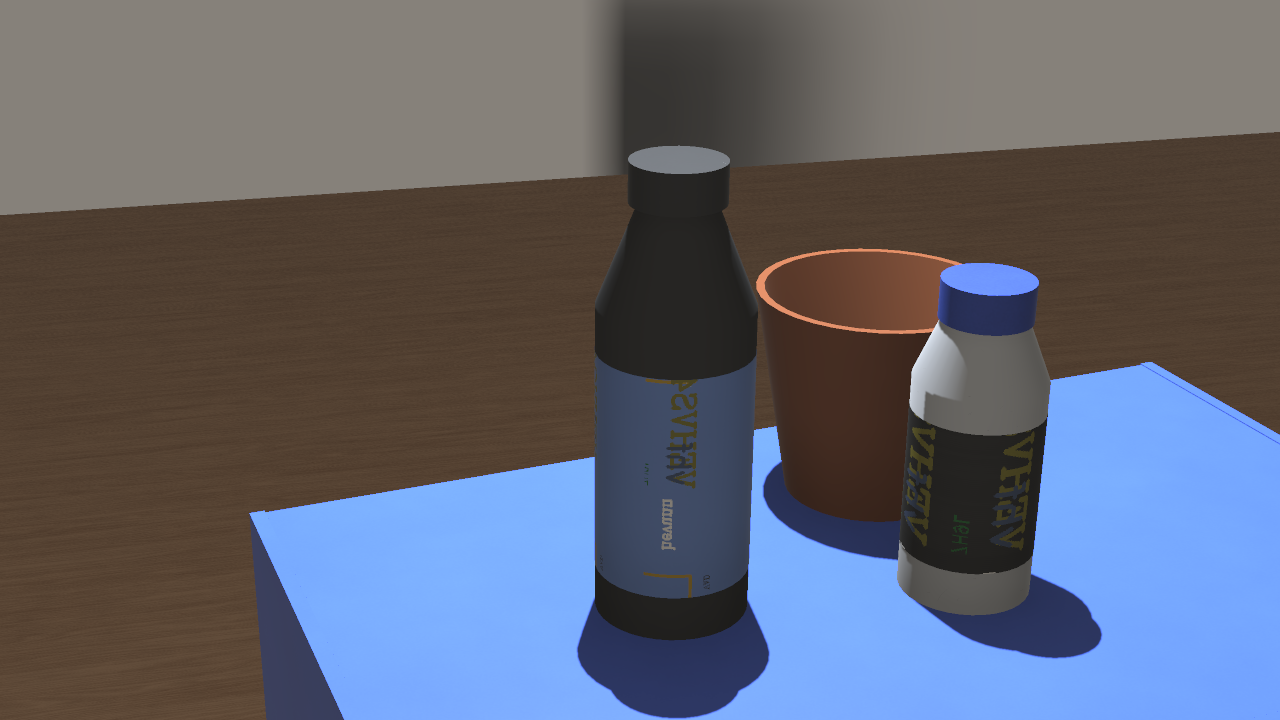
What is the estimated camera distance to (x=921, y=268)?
666mm

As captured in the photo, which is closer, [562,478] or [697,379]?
[697,379]

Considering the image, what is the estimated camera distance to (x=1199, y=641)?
22.09 inches

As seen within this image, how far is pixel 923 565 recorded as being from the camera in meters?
0.576

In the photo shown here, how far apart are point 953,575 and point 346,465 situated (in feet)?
10.471

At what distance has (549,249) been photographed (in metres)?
4.959

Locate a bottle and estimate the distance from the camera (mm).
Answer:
[674,405], 528 mm

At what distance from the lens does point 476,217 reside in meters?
5.219

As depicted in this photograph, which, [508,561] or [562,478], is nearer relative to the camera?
[508,561]

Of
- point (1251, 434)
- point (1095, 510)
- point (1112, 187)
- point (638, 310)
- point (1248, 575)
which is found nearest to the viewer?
point (638, 310)

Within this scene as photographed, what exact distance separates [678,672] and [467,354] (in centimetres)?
372.7

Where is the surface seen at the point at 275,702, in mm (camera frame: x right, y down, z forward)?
(-130, 122, 639)

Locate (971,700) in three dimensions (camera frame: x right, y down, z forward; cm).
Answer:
(9.8, 10.1, 52.9)

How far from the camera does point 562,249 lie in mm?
4960

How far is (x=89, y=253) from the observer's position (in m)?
4.891

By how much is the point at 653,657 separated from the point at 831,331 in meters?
0.127

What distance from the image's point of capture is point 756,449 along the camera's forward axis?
68.8cm

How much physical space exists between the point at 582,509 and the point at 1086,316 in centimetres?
404.4
